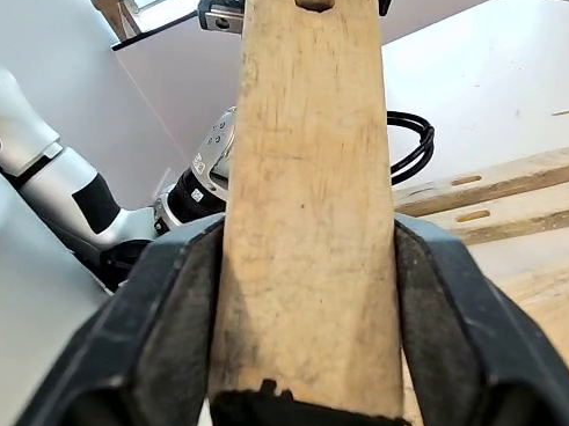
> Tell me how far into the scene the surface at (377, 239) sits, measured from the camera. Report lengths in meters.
0.084 m.
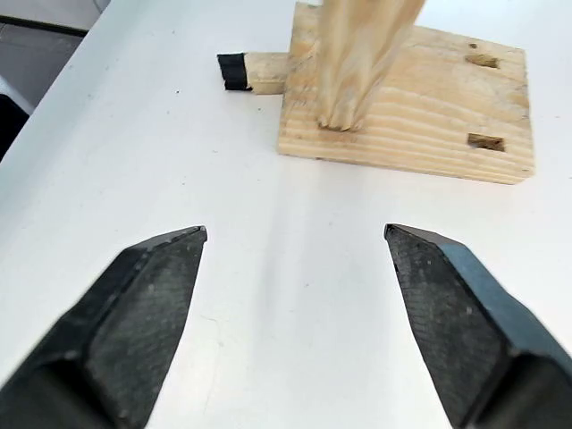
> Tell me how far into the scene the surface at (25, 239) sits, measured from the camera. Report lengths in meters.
0.203 m.
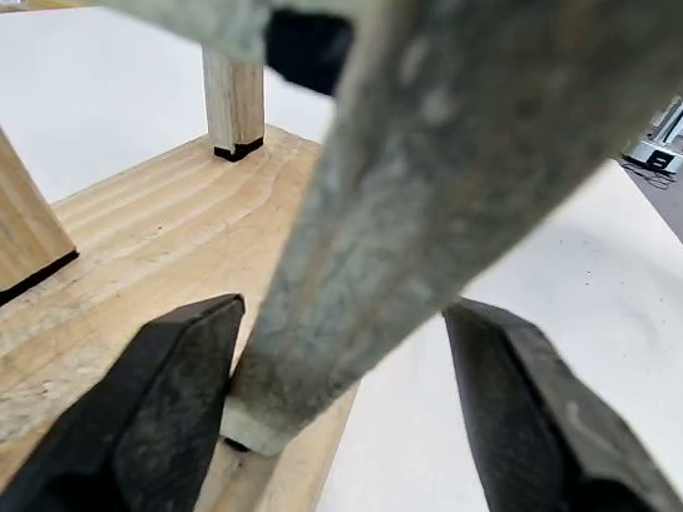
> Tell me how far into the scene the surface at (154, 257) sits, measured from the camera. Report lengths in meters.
0.146 m.
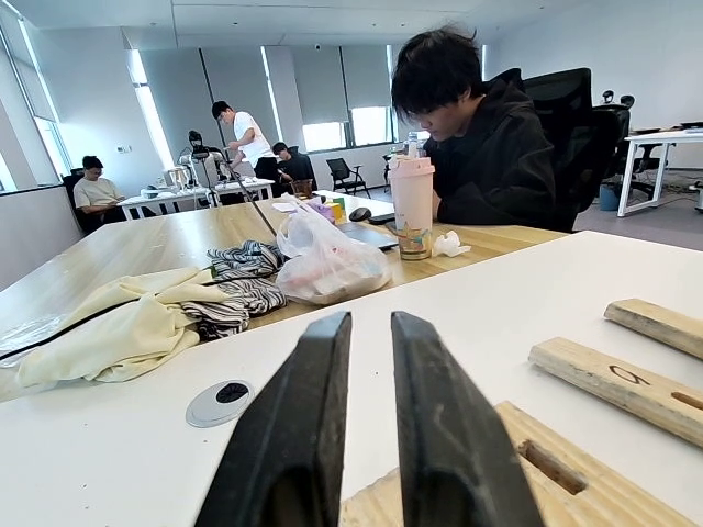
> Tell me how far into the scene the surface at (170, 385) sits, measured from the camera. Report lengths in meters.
0.313 m.
